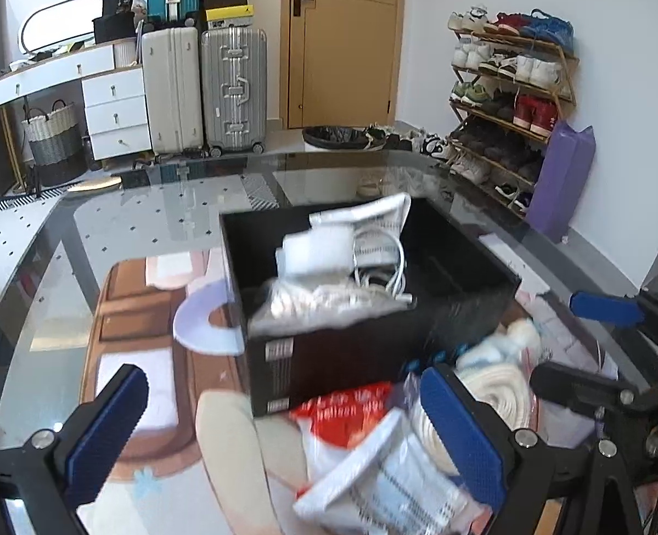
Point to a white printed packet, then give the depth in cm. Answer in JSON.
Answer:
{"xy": [392, 487], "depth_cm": 13.6}

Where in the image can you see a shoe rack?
(512, 86)

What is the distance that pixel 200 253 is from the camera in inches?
11.94

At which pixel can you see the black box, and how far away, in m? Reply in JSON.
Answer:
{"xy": [375, 350], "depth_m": 0.173}

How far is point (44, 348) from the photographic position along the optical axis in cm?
18.9

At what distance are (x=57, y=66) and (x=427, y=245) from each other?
1898 millimetres

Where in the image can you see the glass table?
(156, 213)

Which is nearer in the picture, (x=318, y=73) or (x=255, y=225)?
(x=255, y=225)

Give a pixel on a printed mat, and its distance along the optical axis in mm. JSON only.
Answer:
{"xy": [189, 509], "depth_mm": 129}

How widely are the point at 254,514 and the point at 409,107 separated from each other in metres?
2.608

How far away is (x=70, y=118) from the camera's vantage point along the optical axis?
4.359 ft

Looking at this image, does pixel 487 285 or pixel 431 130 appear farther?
pixel 431 130

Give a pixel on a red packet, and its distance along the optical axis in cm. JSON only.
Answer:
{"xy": [342, 410], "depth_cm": 16.9}

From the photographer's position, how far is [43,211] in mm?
1181

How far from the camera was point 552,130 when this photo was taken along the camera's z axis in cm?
113.0

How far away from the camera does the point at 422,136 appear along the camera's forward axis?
197.0cm

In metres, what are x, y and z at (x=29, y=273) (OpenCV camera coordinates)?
(-0.317, 0.006, 0.254)

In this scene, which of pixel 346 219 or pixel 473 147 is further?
pixel 473 147

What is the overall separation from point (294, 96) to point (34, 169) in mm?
1774

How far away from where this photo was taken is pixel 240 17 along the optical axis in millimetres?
1390

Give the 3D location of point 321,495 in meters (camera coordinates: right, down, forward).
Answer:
(0.000, 0.098, 0.121)

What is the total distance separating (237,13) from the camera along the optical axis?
1.370 meters

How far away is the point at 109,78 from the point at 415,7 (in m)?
2.061
